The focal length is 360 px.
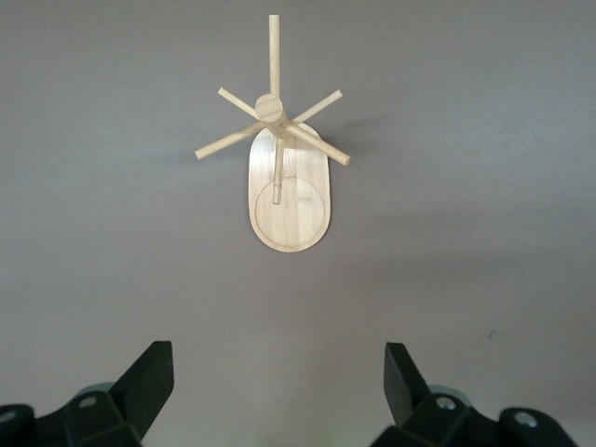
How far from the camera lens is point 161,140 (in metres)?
0.612

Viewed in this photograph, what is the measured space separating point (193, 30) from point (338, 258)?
45.1 centimetres

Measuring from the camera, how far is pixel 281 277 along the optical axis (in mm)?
641

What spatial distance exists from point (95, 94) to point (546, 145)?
0.762 metres

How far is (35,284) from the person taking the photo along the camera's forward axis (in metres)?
0.653

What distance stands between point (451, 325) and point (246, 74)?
564 mm

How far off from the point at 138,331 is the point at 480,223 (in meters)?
0.642

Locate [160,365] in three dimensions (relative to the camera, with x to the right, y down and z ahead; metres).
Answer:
(-0.054, 0.053, 0.139)

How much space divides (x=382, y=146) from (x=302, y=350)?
0.389 meters

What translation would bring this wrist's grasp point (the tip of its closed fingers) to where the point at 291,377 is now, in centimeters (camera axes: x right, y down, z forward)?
(-0.8, 21.6, 50.3)

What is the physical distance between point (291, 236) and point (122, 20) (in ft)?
1.475

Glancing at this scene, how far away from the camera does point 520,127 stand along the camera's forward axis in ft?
1.955

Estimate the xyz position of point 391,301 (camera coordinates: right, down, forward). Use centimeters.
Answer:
(16.2, 13.1, 64.3)

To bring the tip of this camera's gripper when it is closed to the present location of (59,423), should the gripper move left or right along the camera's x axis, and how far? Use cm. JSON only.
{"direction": "left", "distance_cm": 5.8}

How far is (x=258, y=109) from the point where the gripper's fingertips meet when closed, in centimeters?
23.2

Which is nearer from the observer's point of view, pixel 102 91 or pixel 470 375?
pixel 102 91

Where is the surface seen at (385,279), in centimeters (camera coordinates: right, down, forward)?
(14.9, 9.2, 63.8)

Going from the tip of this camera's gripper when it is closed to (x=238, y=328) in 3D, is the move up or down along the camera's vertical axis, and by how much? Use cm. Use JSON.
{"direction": "down", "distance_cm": 12.1}

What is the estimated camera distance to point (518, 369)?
655 millimetres

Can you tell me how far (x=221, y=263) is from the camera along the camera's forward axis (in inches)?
25.19

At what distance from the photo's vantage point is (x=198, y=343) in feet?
2.171

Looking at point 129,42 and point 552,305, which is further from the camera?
point 552,305

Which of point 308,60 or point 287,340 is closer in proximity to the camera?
point 308,60

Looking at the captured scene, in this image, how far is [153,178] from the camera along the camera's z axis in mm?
622

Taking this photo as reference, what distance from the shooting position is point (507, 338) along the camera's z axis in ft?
2.123
